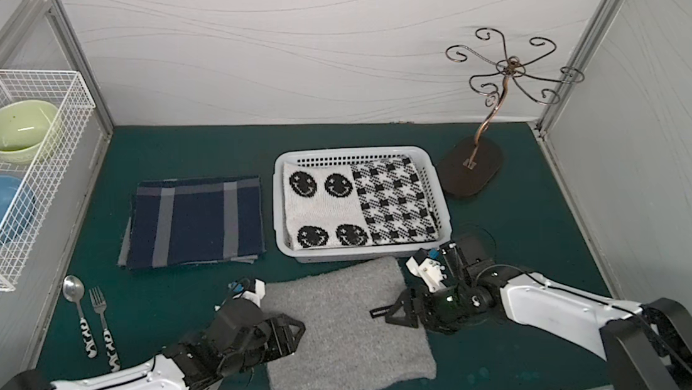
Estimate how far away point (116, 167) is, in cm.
116.6
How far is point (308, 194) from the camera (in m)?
0.973
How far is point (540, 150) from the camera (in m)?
1.201
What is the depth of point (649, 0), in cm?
90.7
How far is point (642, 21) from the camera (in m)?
0.921
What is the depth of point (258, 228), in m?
1.010
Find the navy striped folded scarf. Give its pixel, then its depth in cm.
(171, 221), 101.3 cm
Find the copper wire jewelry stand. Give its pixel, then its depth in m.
(470, 167), 1.124 m
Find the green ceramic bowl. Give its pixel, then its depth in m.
(16, 131), 0.746 m
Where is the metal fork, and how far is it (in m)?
(98, 301), 0.919 m
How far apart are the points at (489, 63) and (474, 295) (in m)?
0.470
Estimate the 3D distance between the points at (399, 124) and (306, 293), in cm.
57.9
